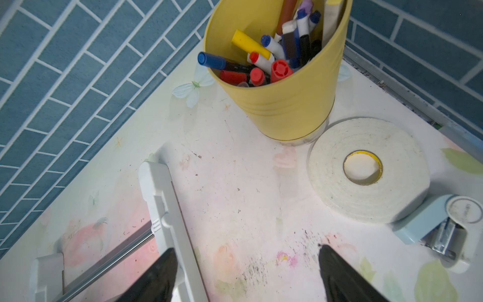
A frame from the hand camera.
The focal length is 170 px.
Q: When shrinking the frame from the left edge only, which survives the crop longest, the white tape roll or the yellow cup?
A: the white tape roll
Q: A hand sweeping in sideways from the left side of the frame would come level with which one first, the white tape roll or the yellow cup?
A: the yellow cup
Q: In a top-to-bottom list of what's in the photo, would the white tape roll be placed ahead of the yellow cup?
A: no
